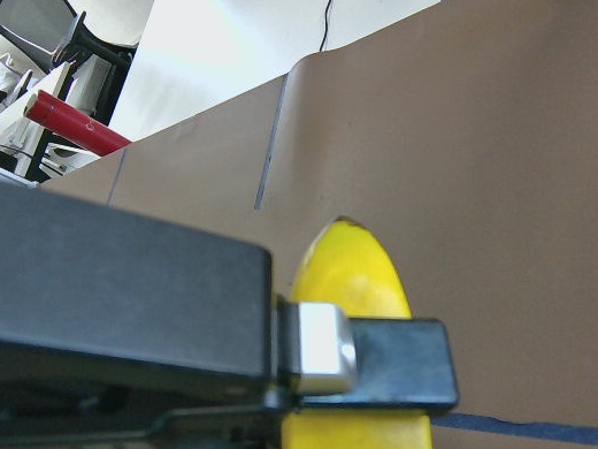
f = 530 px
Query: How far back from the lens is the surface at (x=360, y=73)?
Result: About 580mm
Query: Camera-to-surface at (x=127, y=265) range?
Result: About 100mm
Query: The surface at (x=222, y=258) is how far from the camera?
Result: About 109mm
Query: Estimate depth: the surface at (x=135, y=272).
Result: About 100mm
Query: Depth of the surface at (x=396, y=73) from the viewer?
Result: About 541mm
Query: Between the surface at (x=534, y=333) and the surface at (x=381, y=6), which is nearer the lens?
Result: The surface at (x=534, y=333)
